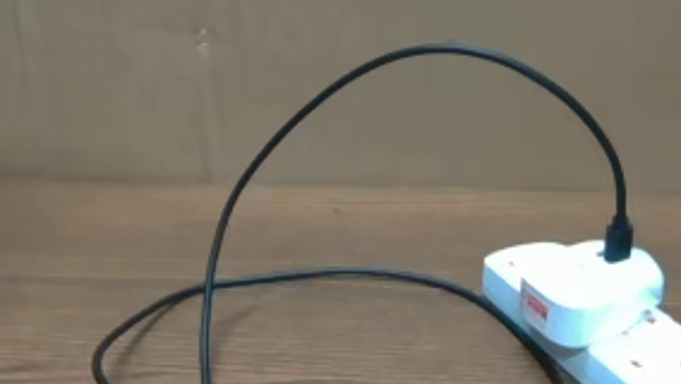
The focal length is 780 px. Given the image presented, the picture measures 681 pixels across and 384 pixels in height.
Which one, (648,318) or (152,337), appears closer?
(648,318)

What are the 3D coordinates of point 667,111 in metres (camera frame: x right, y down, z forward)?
(0.247, -0.060, 0.587)

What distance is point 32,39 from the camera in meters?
0.62

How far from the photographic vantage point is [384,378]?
406 millimetres

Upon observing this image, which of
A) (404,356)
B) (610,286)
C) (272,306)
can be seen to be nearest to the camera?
(610,286)

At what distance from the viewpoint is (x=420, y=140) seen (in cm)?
61.9

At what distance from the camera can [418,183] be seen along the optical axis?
0.63 metres

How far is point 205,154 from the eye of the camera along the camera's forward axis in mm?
644

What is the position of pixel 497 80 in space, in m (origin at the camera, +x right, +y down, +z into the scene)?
(0.119, -0.084, 0.593)

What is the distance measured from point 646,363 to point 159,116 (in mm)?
421

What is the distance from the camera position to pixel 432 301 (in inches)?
18.59

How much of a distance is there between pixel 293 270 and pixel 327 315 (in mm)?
62

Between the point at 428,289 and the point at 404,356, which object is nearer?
the point at 404,356

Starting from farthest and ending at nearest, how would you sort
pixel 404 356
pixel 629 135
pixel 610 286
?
pixel 629 135 > pixel 404 356 > pixel 610 286

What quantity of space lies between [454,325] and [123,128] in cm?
33.8

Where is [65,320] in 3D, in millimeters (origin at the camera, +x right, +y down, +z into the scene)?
(-164, 77, 462)

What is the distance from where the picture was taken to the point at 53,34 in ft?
2.03

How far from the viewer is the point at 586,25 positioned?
569 millimetres

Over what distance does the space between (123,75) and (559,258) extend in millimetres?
383

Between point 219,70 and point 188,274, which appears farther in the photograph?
point 219,70

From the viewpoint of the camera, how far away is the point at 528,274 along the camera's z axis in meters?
0.40

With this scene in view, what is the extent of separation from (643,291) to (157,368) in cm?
25.6

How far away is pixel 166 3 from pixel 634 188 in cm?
39.1
